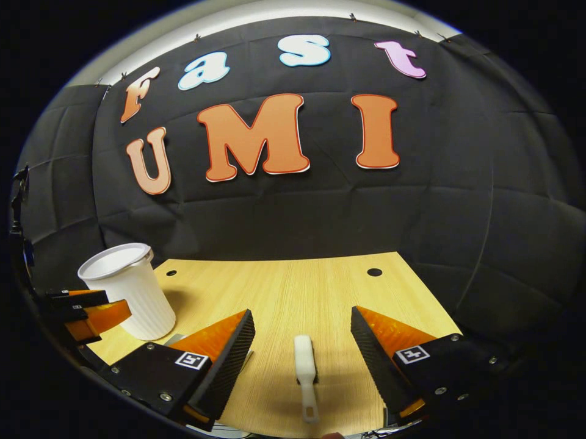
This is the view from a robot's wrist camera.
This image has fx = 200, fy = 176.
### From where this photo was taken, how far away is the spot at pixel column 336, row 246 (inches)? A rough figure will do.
Approximately 25 inches.

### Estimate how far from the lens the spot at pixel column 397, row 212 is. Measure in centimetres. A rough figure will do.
Depth: 60 centimetres.

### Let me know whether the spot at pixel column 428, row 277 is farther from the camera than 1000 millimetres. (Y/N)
N.

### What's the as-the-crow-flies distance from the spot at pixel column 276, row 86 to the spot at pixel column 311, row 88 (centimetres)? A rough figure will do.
About 11 centimetres.

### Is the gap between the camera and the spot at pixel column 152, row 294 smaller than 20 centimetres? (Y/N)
N.

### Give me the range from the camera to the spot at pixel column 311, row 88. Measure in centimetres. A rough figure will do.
I'd estimate 47 centimetres.

